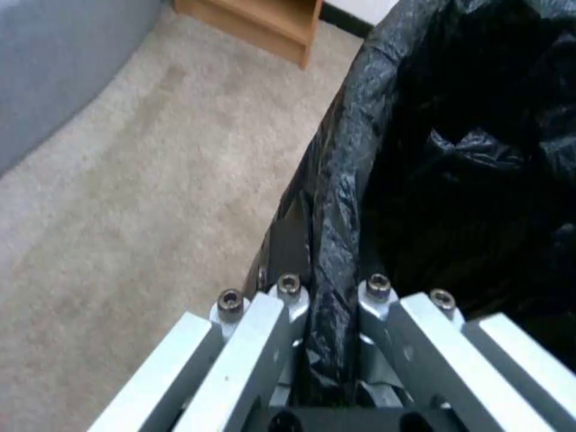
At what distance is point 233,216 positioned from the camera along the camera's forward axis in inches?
20.81

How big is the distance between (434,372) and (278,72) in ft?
2.666

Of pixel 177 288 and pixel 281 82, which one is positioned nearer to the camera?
pixel 177 288

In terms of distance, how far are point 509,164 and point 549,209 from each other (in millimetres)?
36

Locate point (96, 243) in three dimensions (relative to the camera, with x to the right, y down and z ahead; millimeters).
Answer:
(-285, 32, 434)

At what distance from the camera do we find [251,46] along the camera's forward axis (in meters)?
0.845

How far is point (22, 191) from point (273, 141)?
44.6 centimetres

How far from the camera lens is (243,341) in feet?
0.242

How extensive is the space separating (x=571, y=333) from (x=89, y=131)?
0.671 metres

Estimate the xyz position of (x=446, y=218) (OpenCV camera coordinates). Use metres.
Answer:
(0.118, 0.002, 0.217)

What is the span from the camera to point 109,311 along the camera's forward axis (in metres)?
0.393

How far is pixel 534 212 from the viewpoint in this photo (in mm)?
197

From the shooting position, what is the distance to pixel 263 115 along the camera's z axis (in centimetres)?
70.2

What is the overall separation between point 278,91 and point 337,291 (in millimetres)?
726

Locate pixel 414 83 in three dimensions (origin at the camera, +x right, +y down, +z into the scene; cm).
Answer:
(6.4, -5.0, 14.7)

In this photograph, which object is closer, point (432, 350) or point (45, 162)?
point (432, 350)

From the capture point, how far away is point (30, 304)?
0.370 metres

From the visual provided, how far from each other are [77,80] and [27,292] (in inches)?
11.75

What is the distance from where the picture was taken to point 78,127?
0.530 m

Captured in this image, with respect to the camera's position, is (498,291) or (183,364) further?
(498,291)

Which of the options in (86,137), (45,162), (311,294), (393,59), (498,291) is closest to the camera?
(311,294)

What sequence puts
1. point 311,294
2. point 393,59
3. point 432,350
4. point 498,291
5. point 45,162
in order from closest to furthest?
point 432,350, point 311,294, point 393,59, point 498,291, point 45,162

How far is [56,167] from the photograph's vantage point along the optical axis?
478 millimetres
